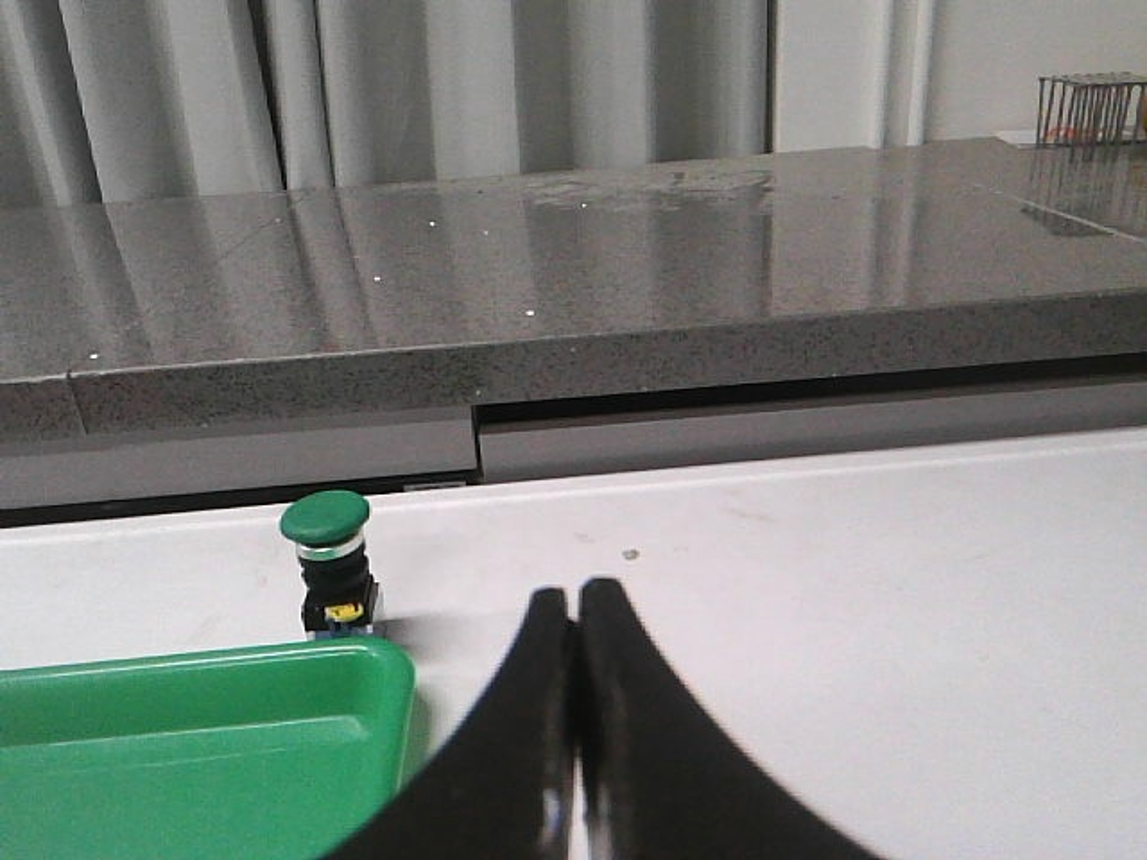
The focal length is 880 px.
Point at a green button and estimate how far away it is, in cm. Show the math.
Location: (325, 518)
Endpoints: (282, 517), (368, 517)
Span in the image = 368 - 282 = 86 px
Physical span ≈ 3.7 cm
Depth = focal length · physical span / span in the image = 880 · 3.7 / 86 = 37.9 cm
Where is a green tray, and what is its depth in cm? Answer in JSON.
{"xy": [248, 753], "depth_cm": 36.6}
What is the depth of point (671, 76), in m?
1.112
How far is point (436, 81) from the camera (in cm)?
112.3
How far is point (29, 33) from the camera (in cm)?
102.1
